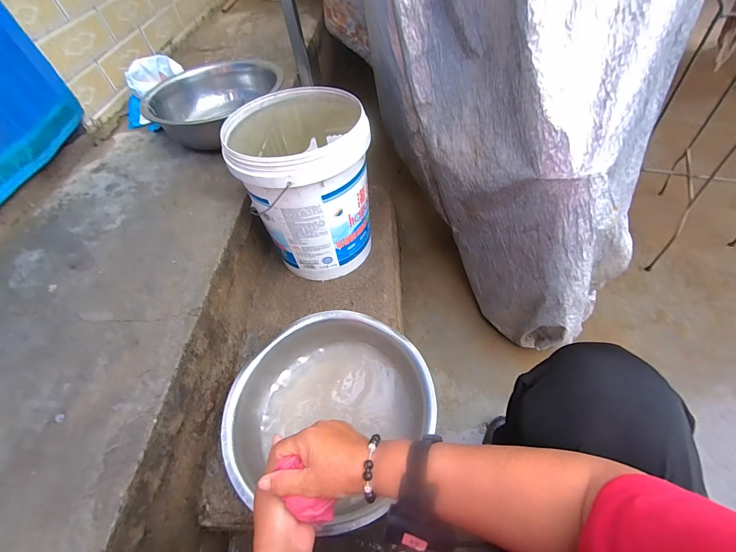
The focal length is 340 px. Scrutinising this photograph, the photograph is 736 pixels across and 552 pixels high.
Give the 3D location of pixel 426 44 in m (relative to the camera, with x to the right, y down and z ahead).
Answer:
(0.125, -0.492, 0.714)

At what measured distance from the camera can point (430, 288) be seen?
3.343 feet

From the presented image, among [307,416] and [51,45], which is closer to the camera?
[307,416]

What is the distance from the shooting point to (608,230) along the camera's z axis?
587 mm

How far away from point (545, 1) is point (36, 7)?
4.248 feet

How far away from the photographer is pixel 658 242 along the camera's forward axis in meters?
0.997

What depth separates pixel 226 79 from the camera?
3.287 feet

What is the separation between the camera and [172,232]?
73.8cm

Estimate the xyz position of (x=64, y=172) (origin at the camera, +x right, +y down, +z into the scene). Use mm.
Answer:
(-864, -296, 957)

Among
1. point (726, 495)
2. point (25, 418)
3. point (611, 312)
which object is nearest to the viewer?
point (25, 418)

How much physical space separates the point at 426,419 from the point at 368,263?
1.518 feet

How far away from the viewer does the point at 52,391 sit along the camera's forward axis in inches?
20.88

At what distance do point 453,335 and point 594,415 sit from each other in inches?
23.21

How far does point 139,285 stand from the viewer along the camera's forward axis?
2.123 feet

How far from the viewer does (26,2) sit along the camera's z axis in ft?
2.937

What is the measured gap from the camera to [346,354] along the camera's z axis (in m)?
0.714

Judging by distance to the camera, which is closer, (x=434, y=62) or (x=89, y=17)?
(x=434, y=62)

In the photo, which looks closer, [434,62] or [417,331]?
[434,62]

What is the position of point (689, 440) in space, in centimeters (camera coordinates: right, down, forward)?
(30.1, 15.5, 31.5)

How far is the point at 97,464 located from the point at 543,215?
2.536 feet

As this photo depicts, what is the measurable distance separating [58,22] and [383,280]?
3.993 feet

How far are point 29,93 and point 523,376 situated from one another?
50.73 inches

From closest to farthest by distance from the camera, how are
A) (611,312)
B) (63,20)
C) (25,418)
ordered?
(25,418) < (611,312) < (63,20)
